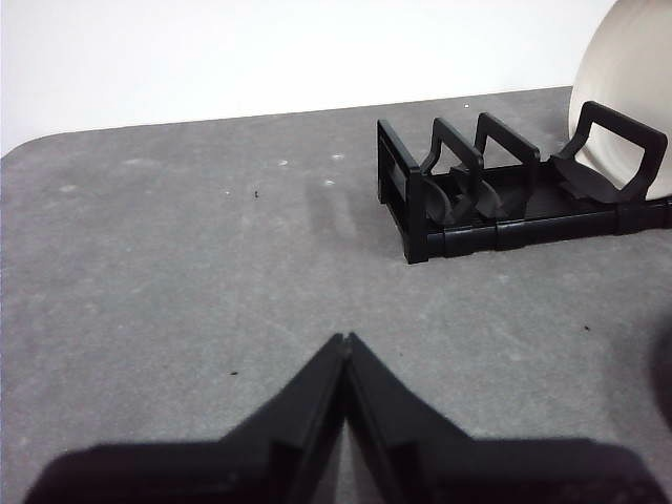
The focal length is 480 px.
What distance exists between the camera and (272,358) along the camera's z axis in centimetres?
29.7

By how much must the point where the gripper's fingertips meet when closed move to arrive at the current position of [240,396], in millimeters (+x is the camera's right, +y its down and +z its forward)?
(-60, 53, 150)

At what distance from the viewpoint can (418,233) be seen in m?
0.364

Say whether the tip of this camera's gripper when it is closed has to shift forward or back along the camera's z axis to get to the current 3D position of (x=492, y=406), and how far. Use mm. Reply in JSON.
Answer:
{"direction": "forward", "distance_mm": 135}

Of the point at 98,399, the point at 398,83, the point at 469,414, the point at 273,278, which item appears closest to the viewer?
the point at 469,414

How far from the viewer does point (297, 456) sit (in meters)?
0.070

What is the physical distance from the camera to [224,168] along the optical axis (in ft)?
1.849

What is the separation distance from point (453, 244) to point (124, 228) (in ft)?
0.992

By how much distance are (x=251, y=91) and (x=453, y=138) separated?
0.428 metres

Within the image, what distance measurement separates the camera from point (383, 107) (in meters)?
0.736

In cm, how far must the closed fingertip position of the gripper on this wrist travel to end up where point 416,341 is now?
18.7

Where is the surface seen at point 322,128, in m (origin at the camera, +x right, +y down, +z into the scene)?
(-0.030, -0.174, 0.667)

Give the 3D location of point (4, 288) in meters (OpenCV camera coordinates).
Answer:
(-0.268, 0.028, 0.379)

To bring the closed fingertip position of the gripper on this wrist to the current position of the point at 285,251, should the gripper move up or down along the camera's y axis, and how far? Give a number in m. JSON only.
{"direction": "up", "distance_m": 0.031}

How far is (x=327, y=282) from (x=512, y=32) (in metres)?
0.577

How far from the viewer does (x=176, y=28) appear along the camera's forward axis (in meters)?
0.668

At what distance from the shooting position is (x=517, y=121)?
646 mm

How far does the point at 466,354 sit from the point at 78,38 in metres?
0.676

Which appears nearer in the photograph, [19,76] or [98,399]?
[98,399]

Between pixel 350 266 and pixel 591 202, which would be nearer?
pixel 350 266

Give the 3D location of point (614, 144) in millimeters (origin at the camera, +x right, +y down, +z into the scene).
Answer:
(260, -104, 461)

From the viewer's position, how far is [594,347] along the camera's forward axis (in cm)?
29.0

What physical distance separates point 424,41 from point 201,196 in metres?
0.432

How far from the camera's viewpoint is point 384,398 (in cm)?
9.2

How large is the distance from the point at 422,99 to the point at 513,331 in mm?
546

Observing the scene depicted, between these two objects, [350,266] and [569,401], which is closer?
[569,401]

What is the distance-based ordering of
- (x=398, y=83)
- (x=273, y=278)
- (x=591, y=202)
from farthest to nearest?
(x=398, y=83)
(x=591, y=202)
(x=273, y=278)
